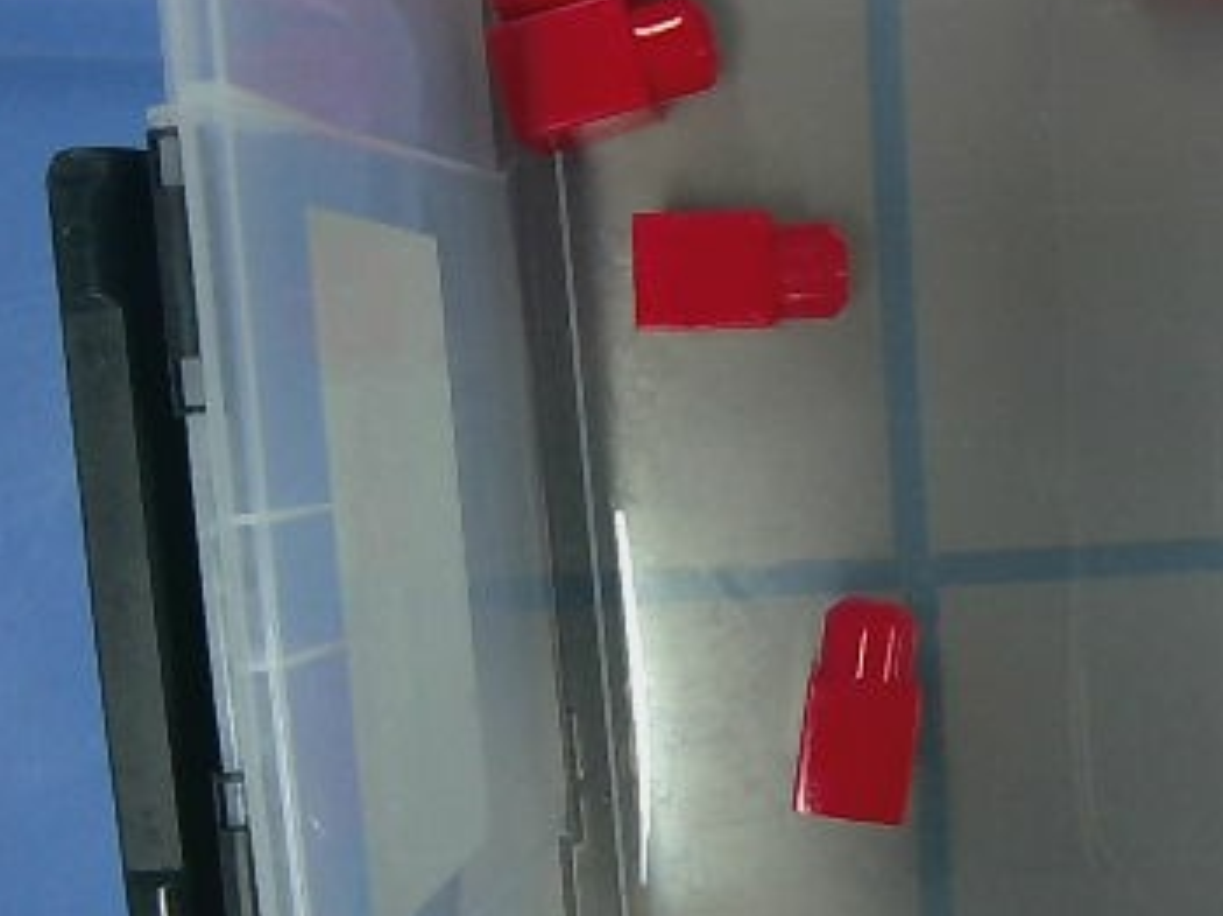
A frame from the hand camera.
I need the width of the red blocks. (in cm)
about 3.3 cm
Tell me the distance between the camera and the red blocks. (in cm)
about 43.7 cm
